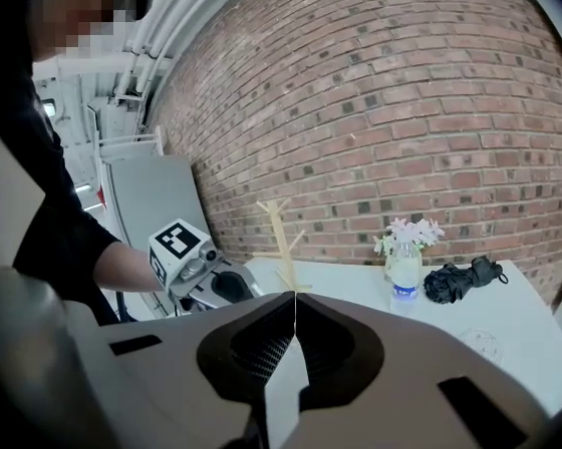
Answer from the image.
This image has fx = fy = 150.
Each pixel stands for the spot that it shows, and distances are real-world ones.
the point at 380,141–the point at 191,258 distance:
57.3 centimetres.
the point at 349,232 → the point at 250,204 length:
52.2 centimetres.
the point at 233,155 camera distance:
76.7 centimetres.
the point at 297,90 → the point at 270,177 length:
38.5 centimetres.
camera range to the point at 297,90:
46.8 centimetres.
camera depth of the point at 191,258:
20.4 centimetres.
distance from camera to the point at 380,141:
38.5 centimetres.
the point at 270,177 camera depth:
67.8 centimetres.
